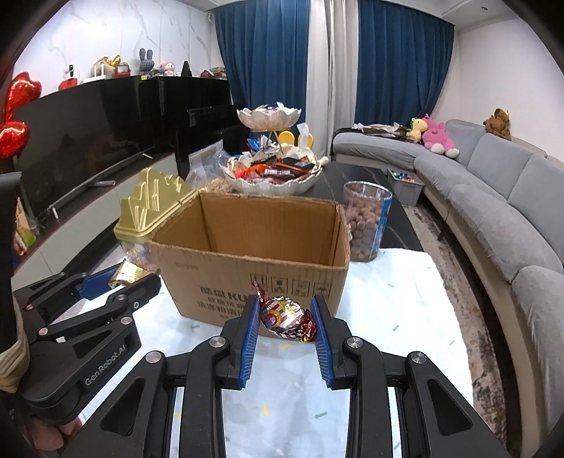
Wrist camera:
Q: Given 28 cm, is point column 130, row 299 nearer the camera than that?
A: Yep
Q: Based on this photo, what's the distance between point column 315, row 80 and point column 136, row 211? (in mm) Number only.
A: 2481
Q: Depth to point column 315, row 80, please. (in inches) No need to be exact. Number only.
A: 77
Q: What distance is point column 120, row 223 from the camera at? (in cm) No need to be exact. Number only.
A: 35
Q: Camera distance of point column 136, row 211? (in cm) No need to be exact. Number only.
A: 34
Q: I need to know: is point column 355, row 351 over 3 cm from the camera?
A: Yep
